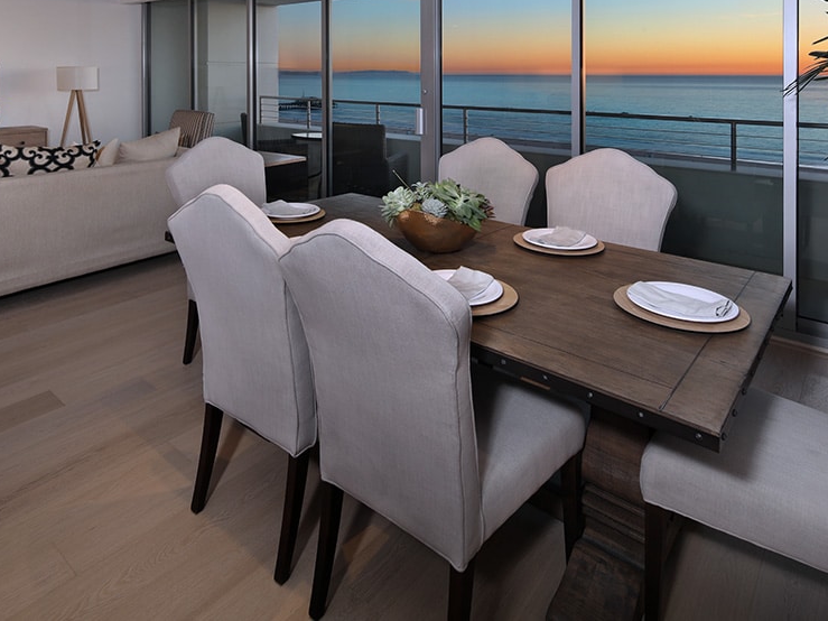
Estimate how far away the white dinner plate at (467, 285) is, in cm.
160.9
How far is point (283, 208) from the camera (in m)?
2.58
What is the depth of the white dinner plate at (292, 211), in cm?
256.6
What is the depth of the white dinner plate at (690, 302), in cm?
157.5
